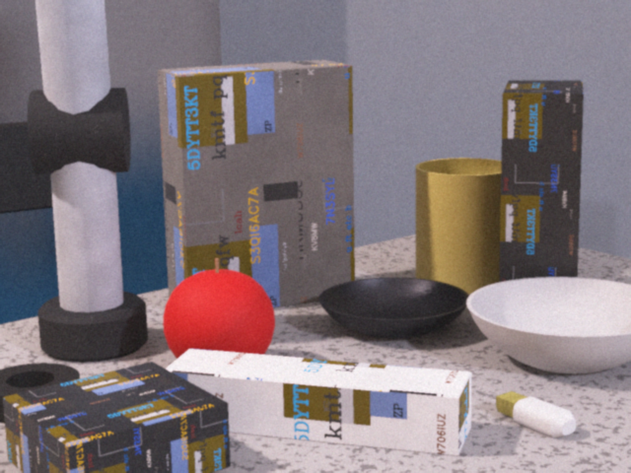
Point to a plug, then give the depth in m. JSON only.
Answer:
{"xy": [536, 414], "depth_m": 0.743}

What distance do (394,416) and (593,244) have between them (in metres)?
3.476

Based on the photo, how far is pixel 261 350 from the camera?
0.843 metres

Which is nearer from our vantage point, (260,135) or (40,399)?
(40,399)

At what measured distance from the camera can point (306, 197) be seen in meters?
1.006

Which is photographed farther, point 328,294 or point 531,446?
point 328,294

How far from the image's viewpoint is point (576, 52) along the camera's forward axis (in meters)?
3.948

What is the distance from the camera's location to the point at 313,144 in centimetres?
99.8

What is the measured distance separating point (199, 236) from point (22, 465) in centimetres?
31.5

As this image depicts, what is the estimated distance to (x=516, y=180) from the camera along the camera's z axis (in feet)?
3.084

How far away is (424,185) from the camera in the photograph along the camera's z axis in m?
1.044

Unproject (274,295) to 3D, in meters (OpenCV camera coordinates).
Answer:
(-0.035, 0.050, 1.013)

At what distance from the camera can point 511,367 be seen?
86.3 centimetres

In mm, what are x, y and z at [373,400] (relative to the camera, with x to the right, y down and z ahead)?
(35, 99, 721)

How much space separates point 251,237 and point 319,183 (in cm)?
7.4

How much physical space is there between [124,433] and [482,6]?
3.525m

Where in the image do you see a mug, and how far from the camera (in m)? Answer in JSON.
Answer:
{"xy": [457, 222], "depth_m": 1.031}

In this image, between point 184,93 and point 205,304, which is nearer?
point 205,304

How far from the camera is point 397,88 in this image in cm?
416.0
